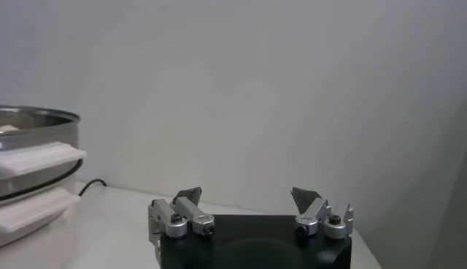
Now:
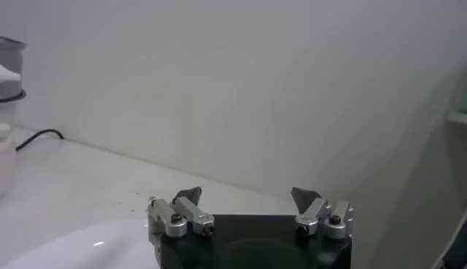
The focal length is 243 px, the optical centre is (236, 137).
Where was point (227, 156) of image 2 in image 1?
[261, 185]
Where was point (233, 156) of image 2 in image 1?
[267, 185]
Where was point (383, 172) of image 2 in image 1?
[422, 185]
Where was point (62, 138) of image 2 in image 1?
[105, 186]
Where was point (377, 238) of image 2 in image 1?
[427, 253]
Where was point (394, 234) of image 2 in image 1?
[445, 248]
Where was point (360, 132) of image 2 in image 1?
[391, 148]
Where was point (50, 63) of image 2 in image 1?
[89, 118]
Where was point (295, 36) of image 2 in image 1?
[314, 65]
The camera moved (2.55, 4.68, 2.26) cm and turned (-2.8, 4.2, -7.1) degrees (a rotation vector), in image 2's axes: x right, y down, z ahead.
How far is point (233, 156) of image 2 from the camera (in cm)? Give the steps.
In image 1: (267, 185)
Lens distortion: small
Without the rotation = (267, 185) rotated by (2.8, -4.2, 7.1) degrees = (244, 175)
Disparity in y = 175 - 156 = 19 px
Pixels from centre = 175 - 137 = 38 px
Depth = (focal length * move down - pixels from centre * move ahead) / disparity = (243 * 4.68 - 38 * 2.26) / 19 = (1137.24 - 85.88) / 19 = 1051.36 / 19 = 55.3 cm
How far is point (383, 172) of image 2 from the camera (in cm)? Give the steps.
In image 1: (422, 185)
Lens distortion: small
Without the rotation = (422, 185) rotated by (2.8, -4.2, 7.1) degrees = (388, 191)
Disparity in y = 191 - 172 = 19 px
Pixels from centre = 191 - 137 = 54 px
Depth = (focal length * move down - pixels from centre * move ahead) / disparity = (243 * 4.68 - 54 * 2.26) / 19 = (1137.24 - 122.04) / 19 = 1015.2 / 19 = 53.4 cm
